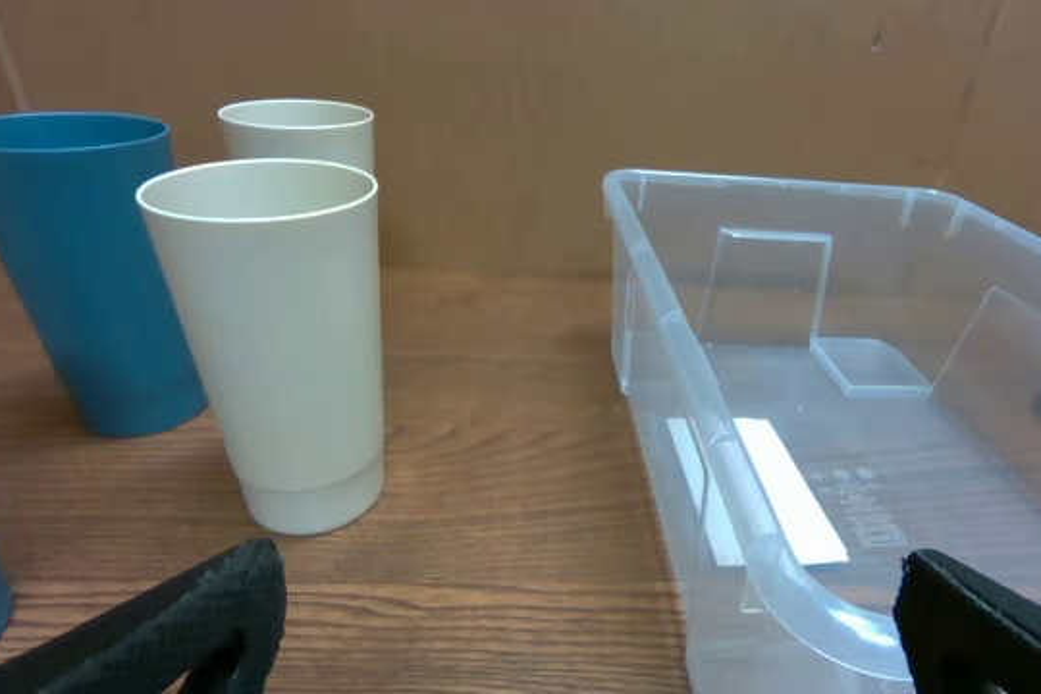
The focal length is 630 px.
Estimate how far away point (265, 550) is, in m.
0.090
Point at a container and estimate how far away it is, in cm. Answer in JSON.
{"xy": [845, 320], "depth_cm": 51.6}
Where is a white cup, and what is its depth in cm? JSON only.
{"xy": [261, 222], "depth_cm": 22.3}
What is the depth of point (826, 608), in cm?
14.9
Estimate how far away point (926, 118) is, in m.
0.563
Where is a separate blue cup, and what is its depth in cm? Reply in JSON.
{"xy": [64, 162], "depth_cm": 27.8}
